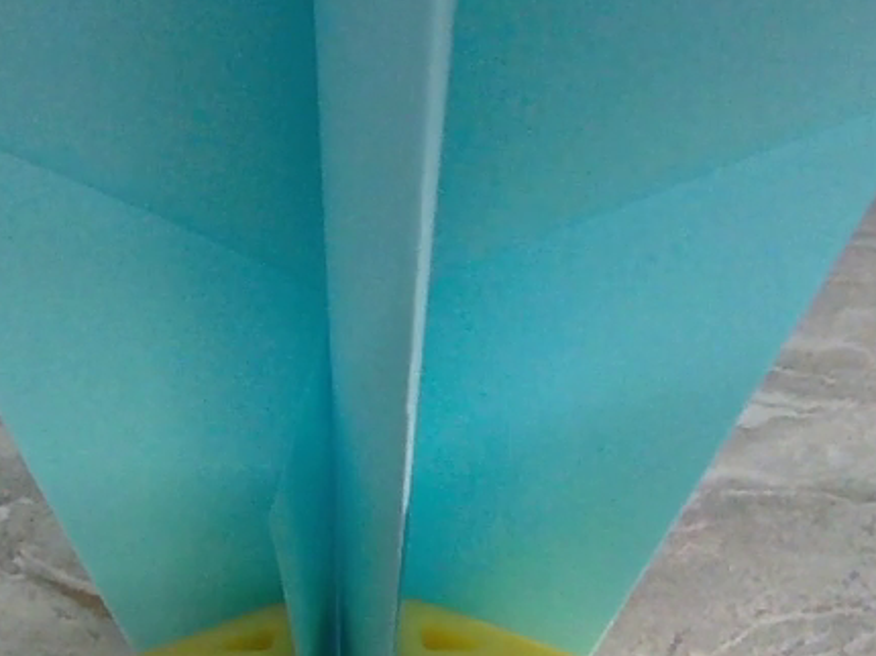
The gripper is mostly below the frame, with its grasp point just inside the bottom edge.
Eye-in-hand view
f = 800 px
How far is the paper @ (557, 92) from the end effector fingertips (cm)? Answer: 6.5
